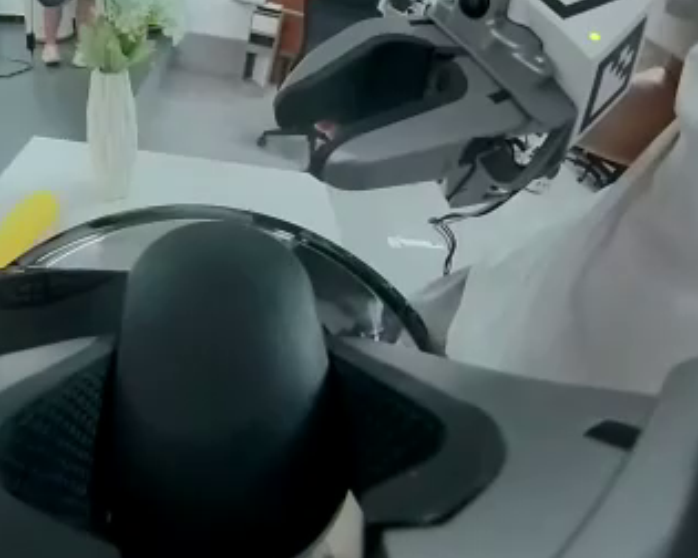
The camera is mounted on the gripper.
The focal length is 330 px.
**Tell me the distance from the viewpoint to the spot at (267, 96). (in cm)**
229 cm.

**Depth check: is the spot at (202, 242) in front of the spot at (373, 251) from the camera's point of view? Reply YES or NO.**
YES.

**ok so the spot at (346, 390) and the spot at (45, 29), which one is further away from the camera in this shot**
The spot at (45, 29).

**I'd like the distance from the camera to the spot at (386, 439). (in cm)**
10 cm.

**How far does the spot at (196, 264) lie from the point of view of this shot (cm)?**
10 cm.

